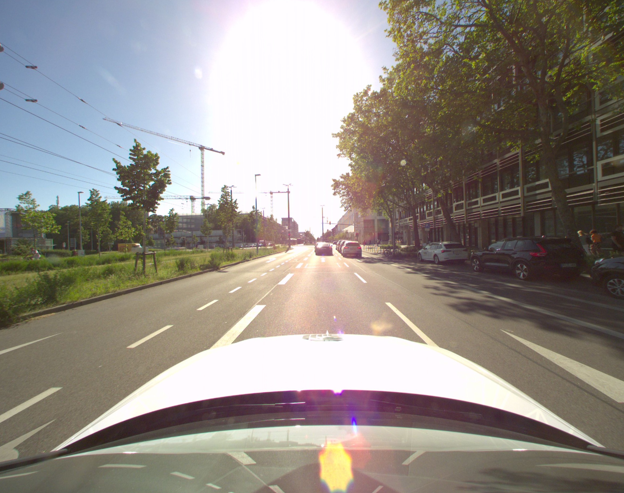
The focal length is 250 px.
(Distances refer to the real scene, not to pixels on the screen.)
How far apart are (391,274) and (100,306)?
10097 millimetres

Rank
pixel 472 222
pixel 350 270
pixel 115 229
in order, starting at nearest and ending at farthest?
pixel 350 270 < pixel 472 222 < pixel 115 229

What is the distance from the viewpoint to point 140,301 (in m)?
6.72

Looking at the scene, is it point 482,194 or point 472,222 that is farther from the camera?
point 472,222

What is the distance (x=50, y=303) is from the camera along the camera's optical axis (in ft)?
19.7

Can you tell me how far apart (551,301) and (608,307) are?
927mm

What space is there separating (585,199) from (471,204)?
1189 centimetres

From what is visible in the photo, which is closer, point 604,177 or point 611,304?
point 611,304

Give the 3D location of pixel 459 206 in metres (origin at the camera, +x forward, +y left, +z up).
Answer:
(29.43, -18.14, 4.83)

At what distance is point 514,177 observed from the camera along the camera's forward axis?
828 inches

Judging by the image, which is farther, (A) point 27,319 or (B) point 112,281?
(B) point 112,281

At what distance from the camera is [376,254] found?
2915 centimetres

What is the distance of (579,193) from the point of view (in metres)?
14.6

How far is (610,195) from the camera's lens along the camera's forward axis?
13823 mm

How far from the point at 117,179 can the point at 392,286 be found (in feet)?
38.1

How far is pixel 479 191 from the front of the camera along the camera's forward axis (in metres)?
26.0

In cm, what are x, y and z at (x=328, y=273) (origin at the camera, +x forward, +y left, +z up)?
(1199, -80, -129)

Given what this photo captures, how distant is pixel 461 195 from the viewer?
32.2m

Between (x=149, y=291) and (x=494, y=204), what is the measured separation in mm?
28274

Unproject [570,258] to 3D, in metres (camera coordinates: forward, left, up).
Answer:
(8.21, -8.93, -0.39)

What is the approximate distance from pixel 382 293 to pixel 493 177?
79.3 feet

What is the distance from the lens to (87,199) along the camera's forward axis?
20.6 meters

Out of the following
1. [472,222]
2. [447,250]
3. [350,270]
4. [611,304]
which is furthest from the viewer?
[472,222]
